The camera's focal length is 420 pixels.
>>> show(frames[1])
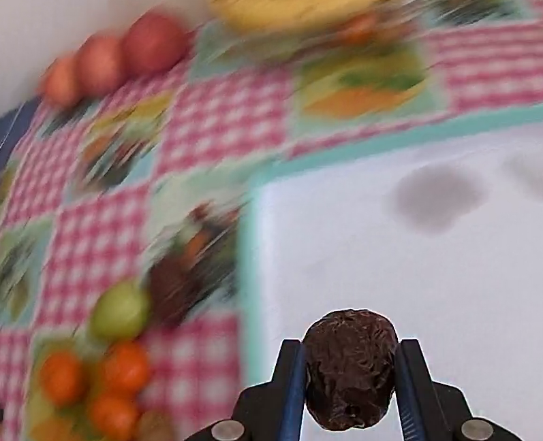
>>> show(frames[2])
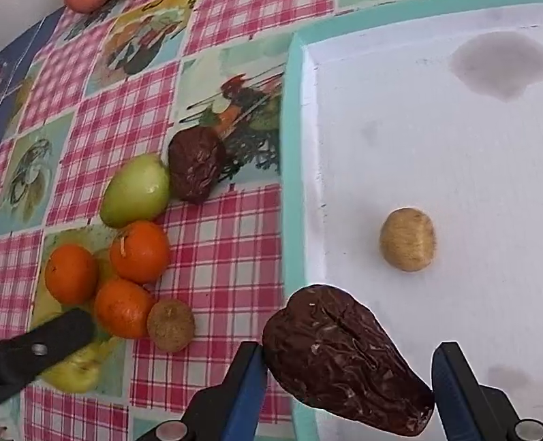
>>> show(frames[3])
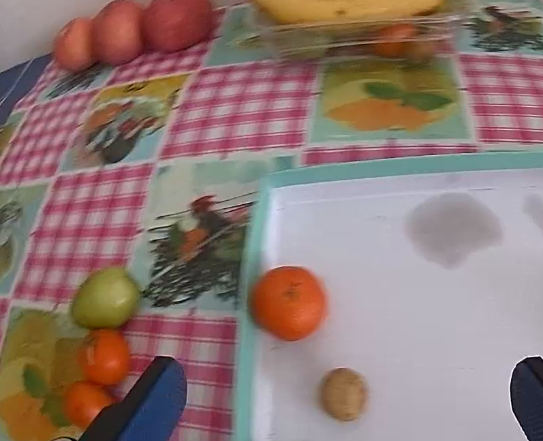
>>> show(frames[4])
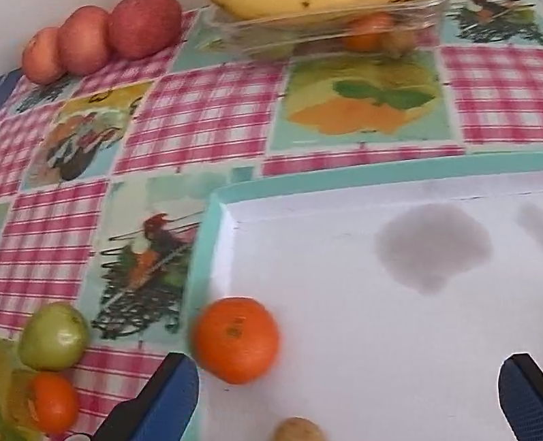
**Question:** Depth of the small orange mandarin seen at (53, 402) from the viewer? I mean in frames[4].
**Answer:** About 19.0 centimetres from the camera.

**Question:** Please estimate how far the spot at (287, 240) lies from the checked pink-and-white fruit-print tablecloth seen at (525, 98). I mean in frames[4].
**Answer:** I get 18.5 centimetres.

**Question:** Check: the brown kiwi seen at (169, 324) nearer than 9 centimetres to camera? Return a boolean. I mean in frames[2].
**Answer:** False

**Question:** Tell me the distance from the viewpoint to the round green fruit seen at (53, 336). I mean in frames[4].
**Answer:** It's about 20.8 centimetres away.

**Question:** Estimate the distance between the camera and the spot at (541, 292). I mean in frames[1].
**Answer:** About 19.2 centimetres from the camera.

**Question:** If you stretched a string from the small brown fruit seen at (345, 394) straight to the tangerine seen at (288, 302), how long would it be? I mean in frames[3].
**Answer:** I'd say 5.3 centimetres.

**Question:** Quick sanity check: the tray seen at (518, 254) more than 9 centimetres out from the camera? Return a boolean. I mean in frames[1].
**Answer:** True

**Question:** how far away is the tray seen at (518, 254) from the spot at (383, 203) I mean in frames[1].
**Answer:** 9.0 centimetres or so.

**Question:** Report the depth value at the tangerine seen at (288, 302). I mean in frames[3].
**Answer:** 20.4 centimetres, roughly.

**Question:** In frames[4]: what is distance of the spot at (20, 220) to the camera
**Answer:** Estimated at 31.8 centimetres.

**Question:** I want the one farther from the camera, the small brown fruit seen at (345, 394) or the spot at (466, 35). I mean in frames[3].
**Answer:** The spot at (466, 35) is further.

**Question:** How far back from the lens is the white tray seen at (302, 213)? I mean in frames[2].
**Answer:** Close to 19.0 centimetres.

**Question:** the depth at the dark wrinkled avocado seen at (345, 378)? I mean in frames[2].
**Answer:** 9.9 centimetres, roughly.

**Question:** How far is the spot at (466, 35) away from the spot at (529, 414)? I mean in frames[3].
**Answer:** About 36.7 centimetres apart.

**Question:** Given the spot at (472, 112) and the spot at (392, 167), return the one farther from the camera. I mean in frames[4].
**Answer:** It would be the spot at (472, 112).

